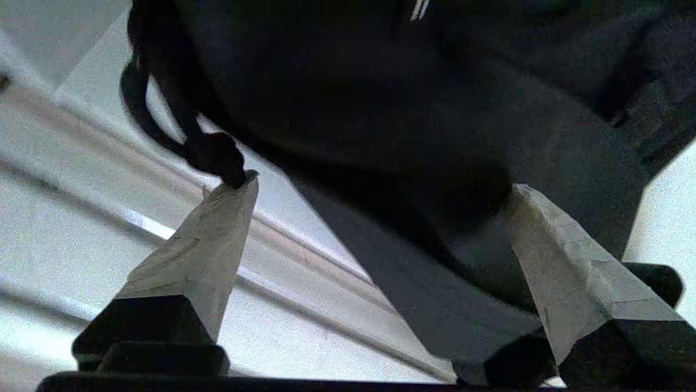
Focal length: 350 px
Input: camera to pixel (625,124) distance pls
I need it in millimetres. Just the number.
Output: 192
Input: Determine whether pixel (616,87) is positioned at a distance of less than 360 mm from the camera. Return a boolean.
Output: True
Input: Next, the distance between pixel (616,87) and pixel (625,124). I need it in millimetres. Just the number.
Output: 22
